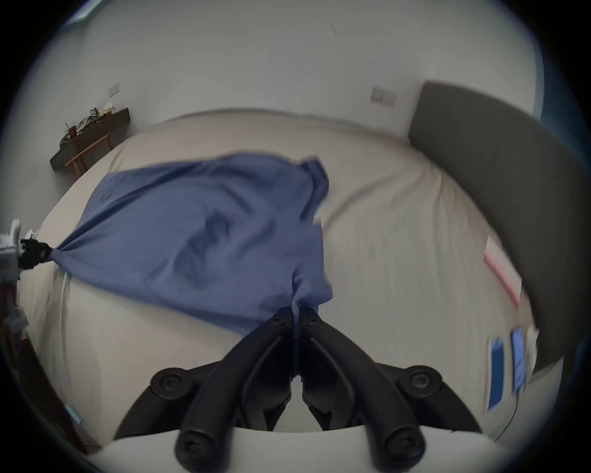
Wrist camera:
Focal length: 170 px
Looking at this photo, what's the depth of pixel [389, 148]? I'd say 563 mm.
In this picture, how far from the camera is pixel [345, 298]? 199 mm from the camera.
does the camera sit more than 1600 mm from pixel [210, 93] nope
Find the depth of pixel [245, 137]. 503 mm.
